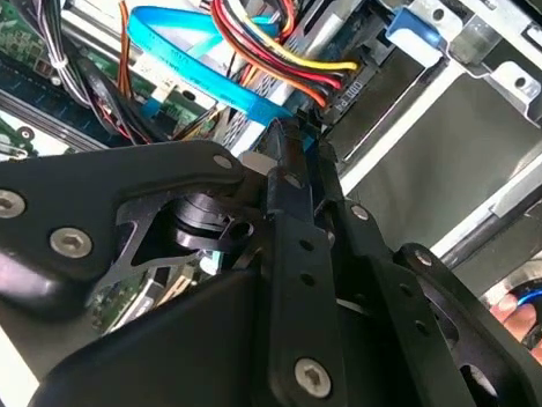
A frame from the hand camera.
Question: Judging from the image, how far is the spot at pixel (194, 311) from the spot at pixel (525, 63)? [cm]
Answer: Roughly 12.5 cm.

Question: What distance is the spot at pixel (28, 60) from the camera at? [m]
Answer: Depth: 0.281 m.

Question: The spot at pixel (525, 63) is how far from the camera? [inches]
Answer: About 5.4 in from the camera.

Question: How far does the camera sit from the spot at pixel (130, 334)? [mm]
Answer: 65 mm.

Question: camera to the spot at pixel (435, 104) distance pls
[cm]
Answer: I'd estimate 25.6 cm.

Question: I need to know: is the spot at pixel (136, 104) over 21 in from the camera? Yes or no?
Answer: No

